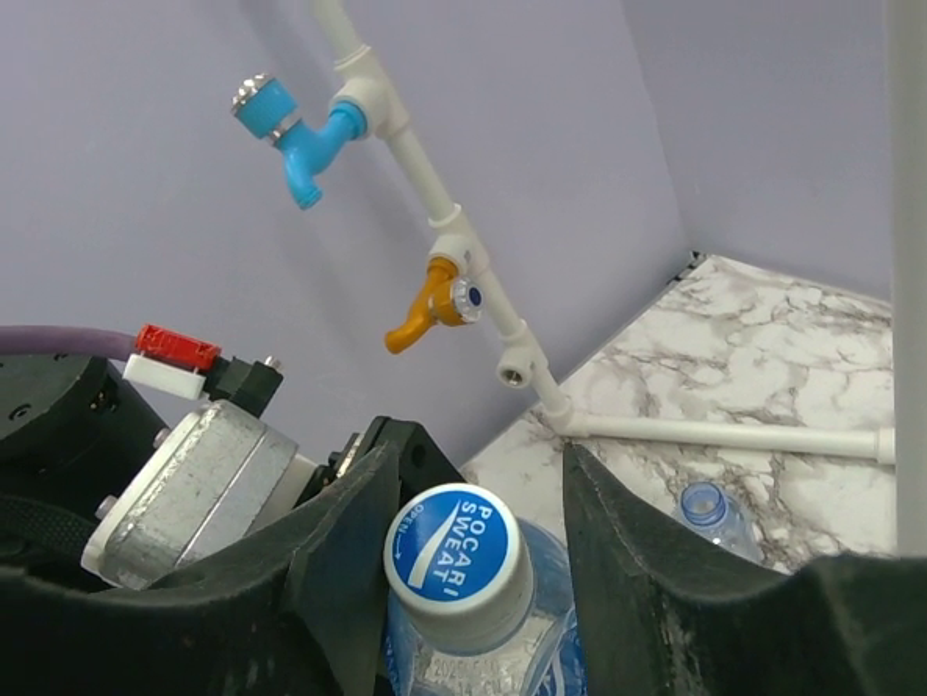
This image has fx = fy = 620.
Is the red plug at (x=175, y=348) on the left or right of the gripper as seen in the photo?

Left.

What is the Euclidean distance from the gripper fingertips to the grey metal block at (x=188, y=485) (cm)?

Approx. 6.7 cm.

How far ahead along the tool axis is the red plug at (x=175, y=348) from the TCP (cm)?

Approx. 2.5 cm.

